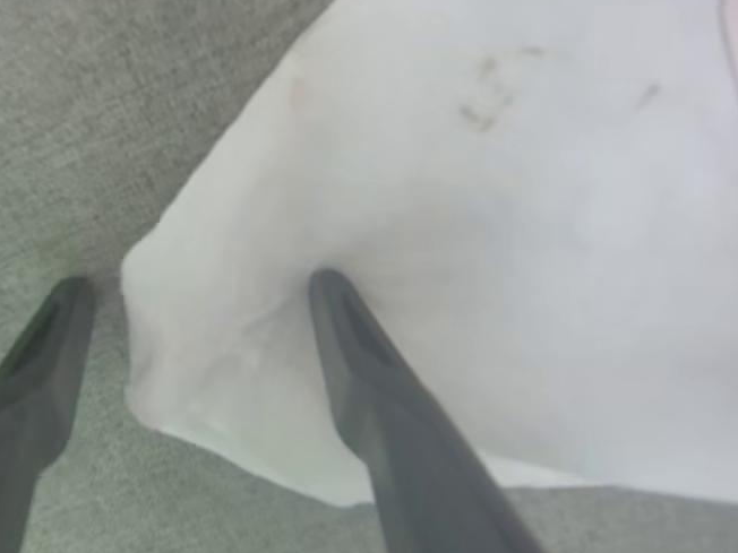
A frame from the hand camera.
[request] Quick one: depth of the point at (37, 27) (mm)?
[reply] About 75 millimetres.
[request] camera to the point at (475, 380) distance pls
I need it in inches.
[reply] About 4.5 inches.
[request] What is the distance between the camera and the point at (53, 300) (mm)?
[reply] About 82 millimetres.
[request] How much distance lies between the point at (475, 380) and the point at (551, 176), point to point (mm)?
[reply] About 40 millimetres.
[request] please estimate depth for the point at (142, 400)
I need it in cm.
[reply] About 9.7 centimetres.
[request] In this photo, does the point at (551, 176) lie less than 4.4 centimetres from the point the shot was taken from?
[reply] No.
